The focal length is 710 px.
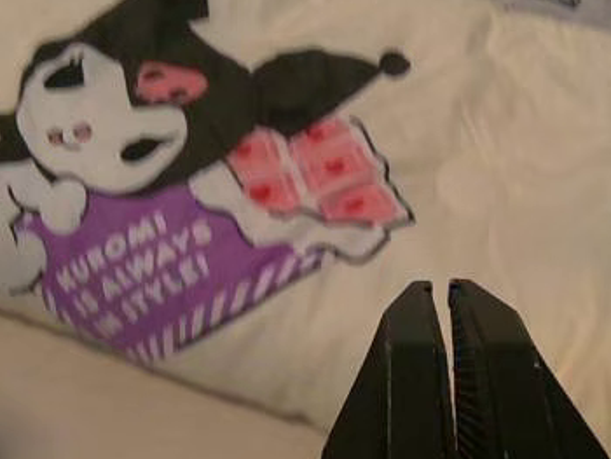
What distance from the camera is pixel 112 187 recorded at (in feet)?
1.103

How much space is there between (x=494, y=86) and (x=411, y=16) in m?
0.076

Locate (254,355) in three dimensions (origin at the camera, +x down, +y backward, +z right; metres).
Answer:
(0.054, -0.309, -0.022)

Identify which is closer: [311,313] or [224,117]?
[311,313]

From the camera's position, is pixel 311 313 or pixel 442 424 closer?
pixel 442 424

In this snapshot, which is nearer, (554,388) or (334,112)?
(554,388)

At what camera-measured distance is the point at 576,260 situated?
0.285 m

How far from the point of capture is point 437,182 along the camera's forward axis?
325 millimetres

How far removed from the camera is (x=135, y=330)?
333 millimetres

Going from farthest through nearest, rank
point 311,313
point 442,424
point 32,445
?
point 32,445, point 311,313, point 442,424

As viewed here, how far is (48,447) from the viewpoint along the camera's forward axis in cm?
34.5

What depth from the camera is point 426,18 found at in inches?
15.80

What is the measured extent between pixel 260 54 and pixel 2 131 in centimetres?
13.9

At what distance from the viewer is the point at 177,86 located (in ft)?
1.241

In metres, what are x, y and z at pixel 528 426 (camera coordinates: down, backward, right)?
(0.021, -0.073, 0.024)

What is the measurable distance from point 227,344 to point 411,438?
0.245 metres

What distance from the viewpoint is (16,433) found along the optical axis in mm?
352

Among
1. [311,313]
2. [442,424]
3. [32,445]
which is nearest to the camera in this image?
[442,424]

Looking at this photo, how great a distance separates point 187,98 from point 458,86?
0.459 ft

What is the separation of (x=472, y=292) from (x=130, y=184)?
0.260 metres

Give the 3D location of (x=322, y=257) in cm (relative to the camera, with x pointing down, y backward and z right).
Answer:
(1.2, -30.8, 0.7)

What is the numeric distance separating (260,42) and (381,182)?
0.133m

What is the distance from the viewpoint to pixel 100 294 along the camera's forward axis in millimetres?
330
